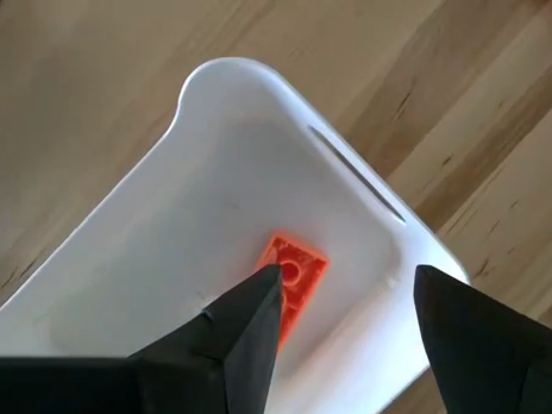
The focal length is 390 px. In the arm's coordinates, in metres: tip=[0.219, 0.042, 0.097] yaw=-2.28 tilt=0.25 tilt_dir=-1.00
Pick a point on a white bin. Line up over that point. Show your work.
White bin: at (251, 171)
Going straight down, the gripper lands at: (323, 229)
Gap right in the picture ≈ -0.040 m
Gap up in the picture ≈ 0.033 m
Picture right, in the arm's axes = (cos(yaw), sin(yaw)) = (cos(-2.28), sin(-2.28)) = (-0.651, -0.759)
Picture up, in the arm's axes = (-sin(yaw), cos(yaw)) = (0.759, -0.651)
Move = gap right × picture right + gap up × picture up = -0.040 × (-0.651, -0.759) + 0.033 × (0.759, -0.651) = (0.051, 0.009) m
Goal = tip + move = (0.219, 0.042) + (0.051, 0.009) = (0.270, 0.051) m
Length of the move = √(0.051² + 0.009²) = 0.052 m
Already lined up (within 0.02 m)? 0.052 ≥ 0.02, so no
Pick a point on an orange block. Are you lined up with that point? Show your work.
Orange block: at (301, 261)
Going straight down, the gripper lands at: (323, 229)
Gap right in the picture ≈ -0.013 m
Gap up in the picture ≈ -0.015 m
Picture right, in the arm's axes = (cos(yaw), sin(yaw)) = (cos(-2.28), sin(-2.28)) = (-0.651, -0.759)
Picture up, in the arm's axes = (-sin(yaw), cos(yaw)) = (0.759, -0.651)
Move = gap right × picture right + gap up × picture up = -0.013 × (-0.651, -0.759) + (-0.015) × (0.759, -0.651) = (-0.003, 0.020) m
Goal = tip + move = (0.219, 0.042) + (-0.003, 0.020) = (0.216, 0.062) m
Length of the move = √((-0.003)² + 0.020²) = 0.02022 m
Lined up (within 0.02 m)? 0.02022 ≥ 0.02, so no
